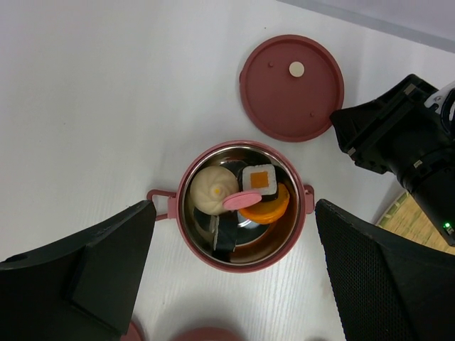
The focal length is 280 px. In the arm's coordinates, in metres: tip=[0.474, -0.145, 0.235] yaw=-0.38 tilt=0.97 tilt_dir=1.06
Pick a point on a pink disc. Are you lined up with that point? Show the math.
Pink disc: at (244, 199)
Where the gripper would land, going straight down: (208, 201)
Error right in the image ≈ 0.038 m
Error up in the image ≈ 0.003 m
Image right, in the arm's axes = (cos(yaw), sin(yaw)) = (cos(-0.38), sin(-0.38)) = (0.929, -0.371)
Image up, in the arm's axes = (-sin(yaw), cos(yaw)) = (0.371, 0.929)
Move = error right × image right + error up × image up = 0.038 × (0.929, -0.371) + 0.003 × (0.371, 0.929) = (0.036, -0.011) m
Goal = tip + move = (0.474, -0.145) + (0.036, -0.011) = (0.510, -0.156) m
Distance to move = √(0.036² + (-0.011)²) = 0.038 m
Lined up (within 0.02 m)? 0.038 ≥ 0.02, so no
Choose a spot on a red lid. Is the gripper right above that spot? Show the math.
Red lid: at (291, 78)
Where the gripper would land, going straight down: (208, 201)
Error right in the image ≈ 0.116 m
Error up in the image ≈ 0.167 m
Image right, in the arm's axes = (cos(yaw), sin(yaw)) = (cos(-0.38), sin(-0.38)) = (0.929, -0.371)
Image up, in the arm's axes = (-sin(yaw), cos(yaw)) = (0.371, 0.929)
Move = error right × image right + error up × image up = 0.116 × (0.929, -0.371) + 0.167 × (0.371, 0.929) = (0.170, 0.112) m
Goal = tip + move = (0.474, -0.145) + (0.170, 0.112) = (0.644, -0.033) m
Distance to move = √(0.170² + 0.112²) = 0.204 m
Lined up (within 0.02 m)? 0.204 ≥ 0.02, so no
